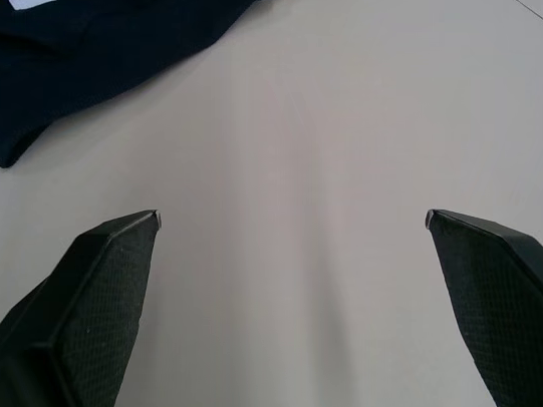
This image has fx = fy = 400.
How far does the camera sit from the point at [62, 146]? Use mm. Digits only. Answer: 199
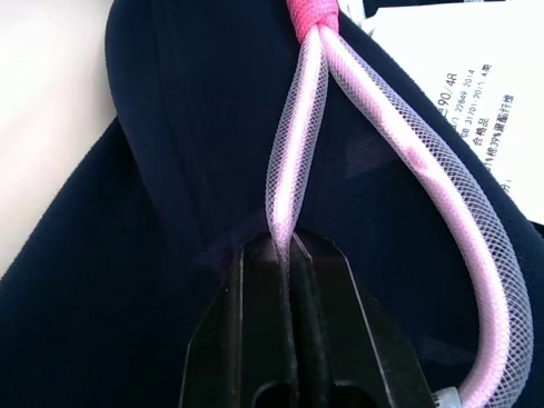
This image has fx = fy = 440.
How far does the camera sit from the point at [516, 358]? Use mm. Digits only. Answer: 86
